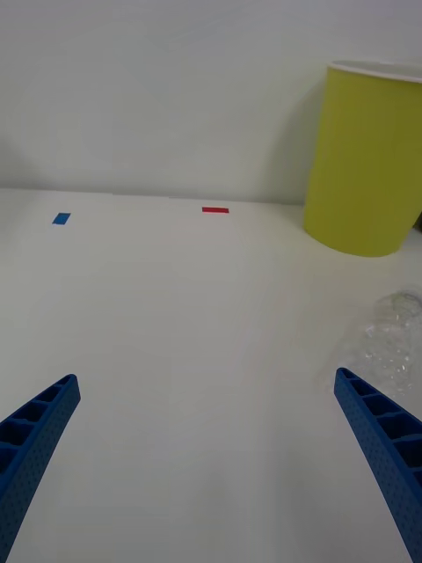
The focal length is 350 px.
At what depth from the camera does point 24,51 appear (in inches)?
19.31

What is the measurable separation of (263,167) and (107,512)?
543 mm

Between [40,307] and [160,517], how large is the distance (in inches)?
9.62

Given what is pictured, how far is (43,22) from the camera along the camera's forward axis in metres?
0.471

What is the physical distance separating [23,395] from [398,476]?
0.282 m

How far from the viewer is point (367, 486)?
0.245 m

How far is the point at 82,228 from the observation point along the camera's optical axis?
0.513m

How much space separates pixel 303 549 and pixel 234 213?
47.5cm

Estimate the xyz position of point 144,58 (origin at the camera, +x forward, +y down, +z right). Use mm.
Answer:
(499, -327, -95)

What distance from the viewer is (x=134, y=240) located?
497 mm

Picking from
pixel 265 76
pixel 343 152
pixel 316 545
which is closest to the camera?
pixel 316 545

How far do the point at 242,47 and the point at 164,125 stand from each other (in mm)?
159

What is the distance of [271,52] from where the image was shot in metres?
0.498

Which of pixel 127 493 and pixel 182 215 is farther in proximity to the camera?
pixel 182 215

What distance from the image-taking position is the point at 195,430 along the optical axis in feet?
0.887

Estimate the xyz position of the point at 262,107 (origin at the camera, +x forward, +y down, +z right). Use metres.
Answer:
(0.544, -0.278, 0.083)

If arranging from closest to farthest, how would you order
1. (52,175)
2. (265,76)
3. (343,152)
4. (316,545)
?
(316,545), (343,152), (265,76), (52,175)

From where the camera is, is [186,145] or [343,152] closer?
[343,152]

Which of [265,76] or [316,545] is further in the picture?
[265,76]

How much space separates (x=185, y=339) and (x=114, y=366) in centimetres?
7.2

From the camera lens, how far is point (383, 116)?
38.8 cm

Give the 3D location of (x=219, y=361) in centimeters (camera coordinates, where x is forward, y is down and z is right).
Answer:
(32.8, 7.4, 0.9)

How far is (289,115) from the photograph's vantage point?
0.552 m
